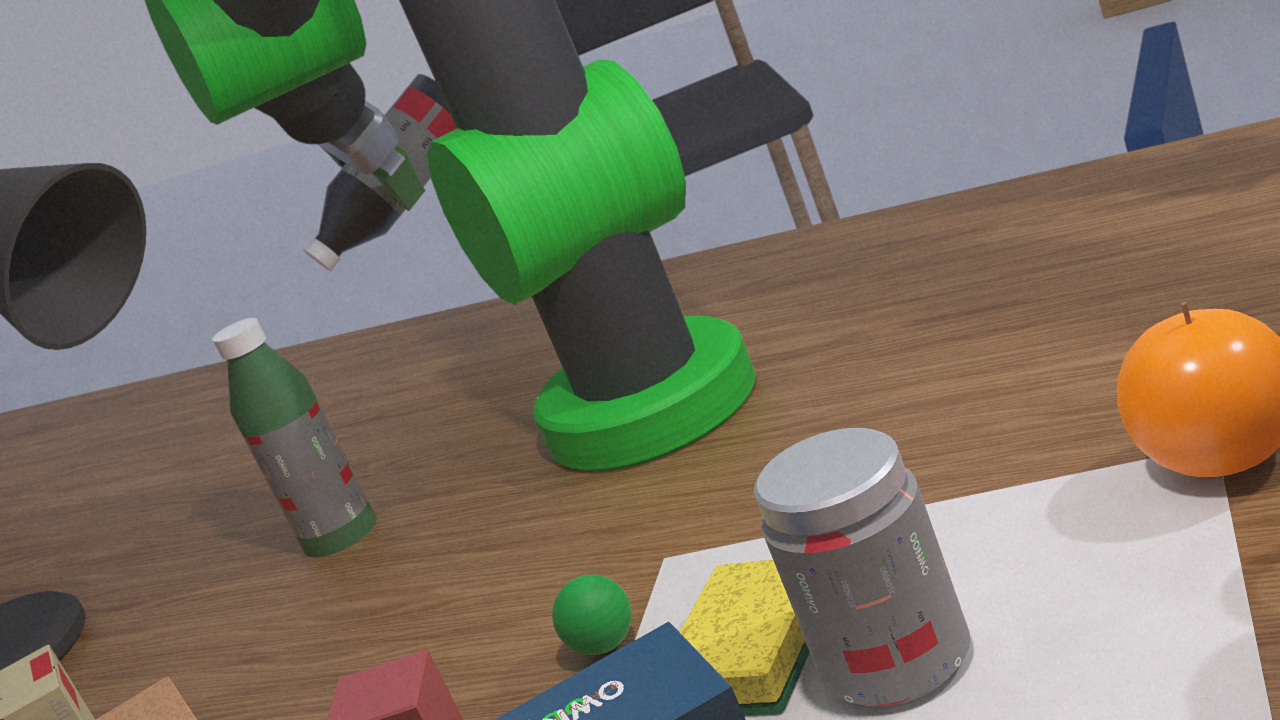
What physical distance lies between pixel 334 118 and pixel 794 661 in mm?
667

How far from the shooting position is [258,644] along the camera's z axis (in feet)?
3.13

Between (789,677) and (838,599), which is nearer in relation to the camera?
(838,599)

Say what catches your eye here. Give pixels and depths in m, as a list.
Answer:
- jar [862,567]: 0.645 m

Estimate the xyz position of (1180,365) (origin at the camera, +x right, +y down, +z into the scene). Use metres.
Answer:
(0.240, 0.002, 0.708)

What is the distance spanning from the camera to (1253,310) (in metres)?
0.87

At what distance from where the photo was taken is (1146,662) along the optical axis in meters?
0.64

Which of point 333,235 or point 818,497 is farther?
point 333,235

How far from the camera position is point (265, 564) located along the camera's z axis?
1.05 metres

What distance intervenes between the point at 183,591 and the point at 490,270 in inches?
12.22

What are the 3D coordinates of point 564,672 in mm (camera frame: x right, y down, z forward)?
(-38, 157, 800)

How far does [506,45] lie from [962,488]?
1.172 feet

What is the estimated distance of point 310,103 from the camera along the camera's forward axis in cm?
118.1

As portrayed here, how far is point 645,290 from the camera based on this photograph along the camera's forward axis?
0.98m

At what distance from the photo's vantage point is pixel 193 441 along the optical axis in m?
1.34

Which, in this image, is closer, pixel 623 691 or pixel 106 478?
pixel 623 691

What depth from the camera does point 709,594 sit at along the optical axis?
765 millimetres

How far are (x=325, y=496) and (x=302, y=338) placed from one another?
2907 mm
